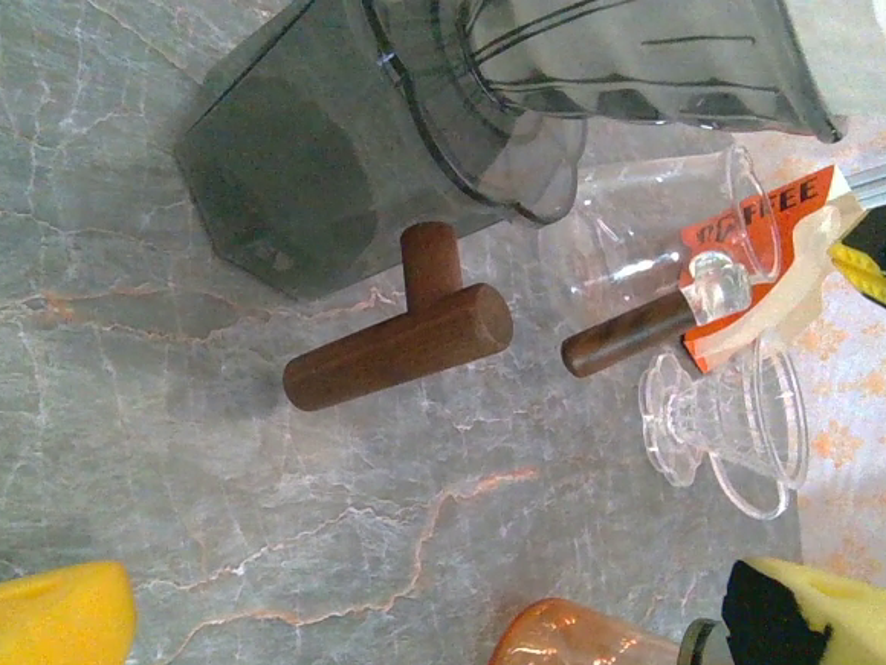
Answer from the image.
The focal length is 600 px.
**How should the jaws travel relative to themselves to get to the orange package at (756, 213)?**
18.5 cm to the right, then 0.4 cm up, then 27.4 cm forward

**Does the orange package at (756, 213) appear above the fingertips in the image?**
yes

